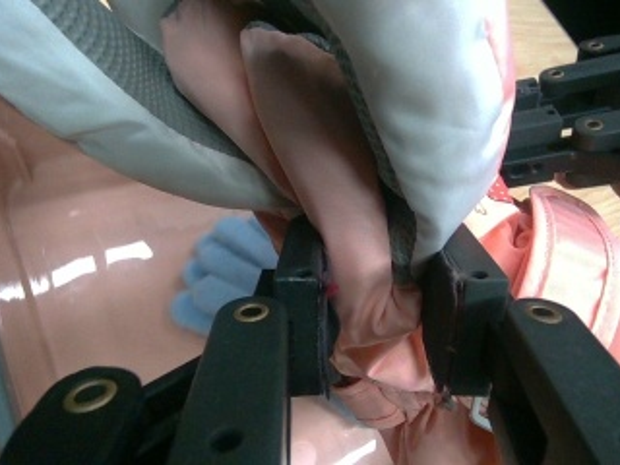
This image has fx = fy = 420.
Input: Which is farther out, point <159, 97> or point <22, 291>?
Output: point <22, 291>
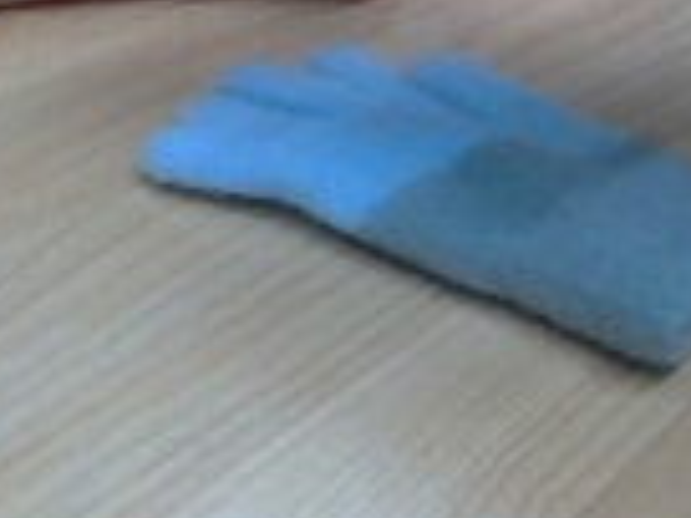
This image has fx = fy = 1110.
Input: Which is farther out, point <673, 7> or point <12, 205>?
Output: point <673, 7>
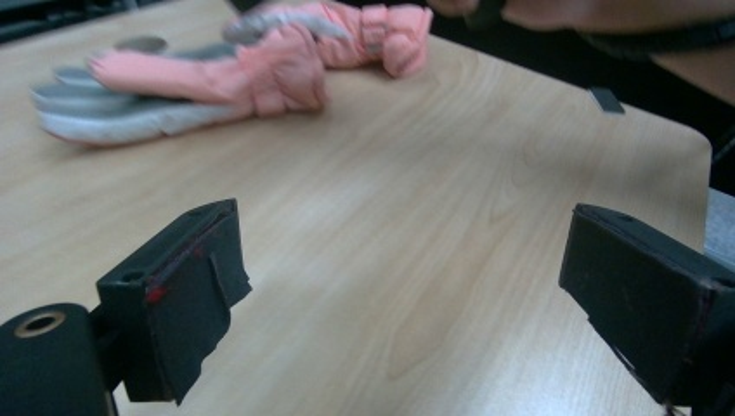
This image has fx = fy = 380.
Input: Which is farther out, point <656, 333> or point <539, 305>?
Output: point <539, 305>
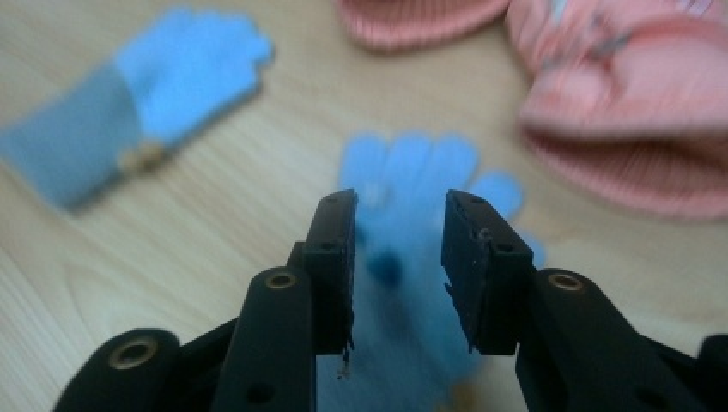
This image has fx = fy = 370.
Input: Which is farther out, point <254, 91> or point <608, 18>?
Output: point <254, 91>
